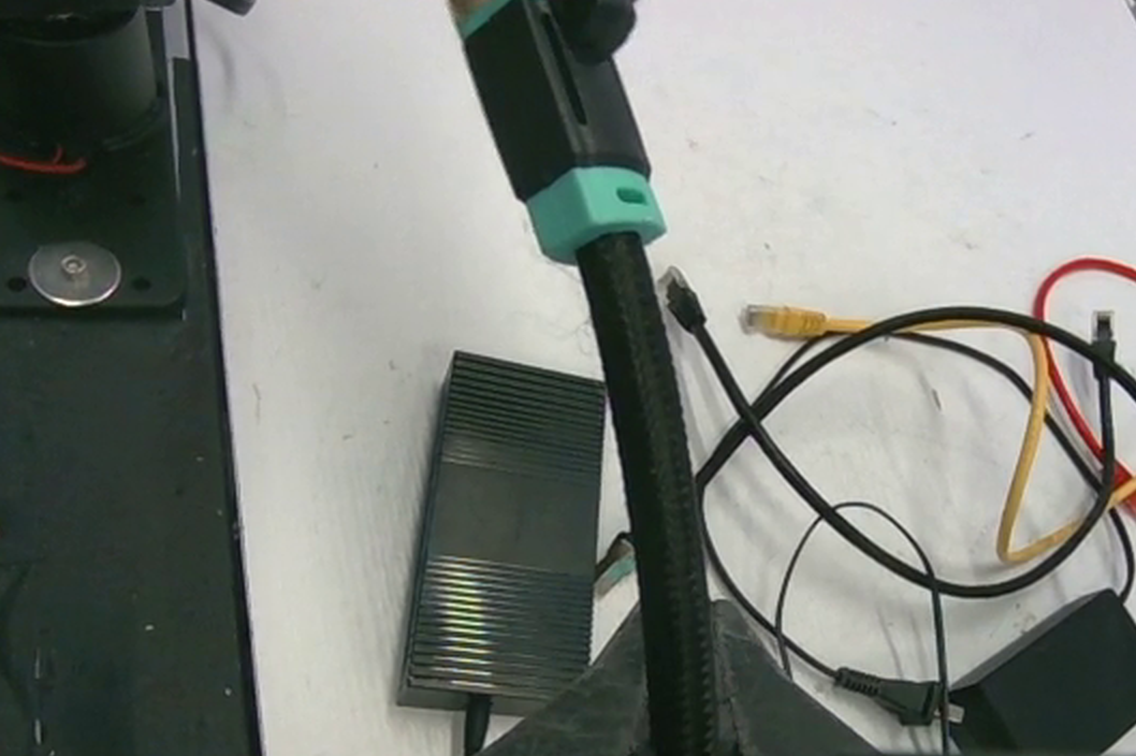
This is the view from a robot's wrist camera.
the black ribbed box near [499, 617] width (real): 7 cm.
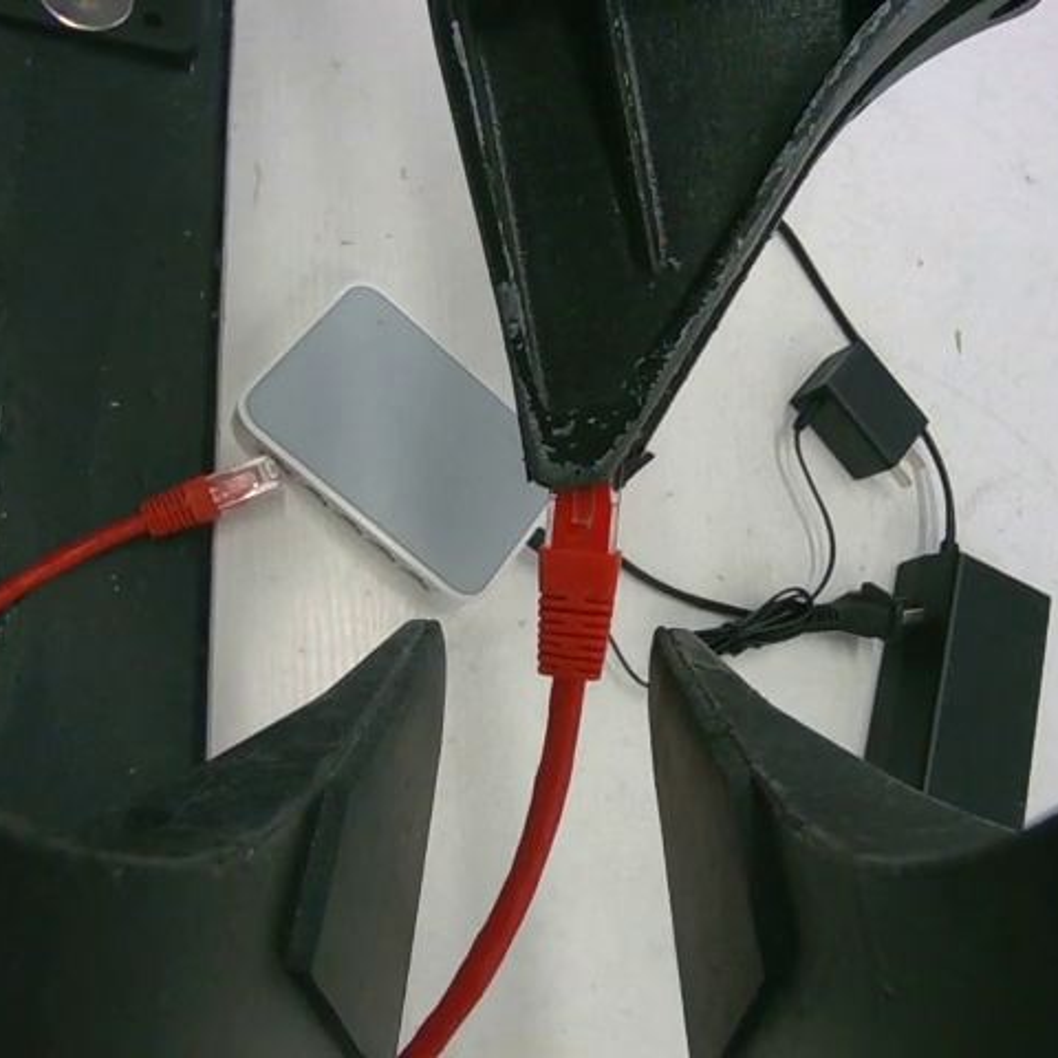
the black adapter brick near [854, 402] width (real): 5 cm.
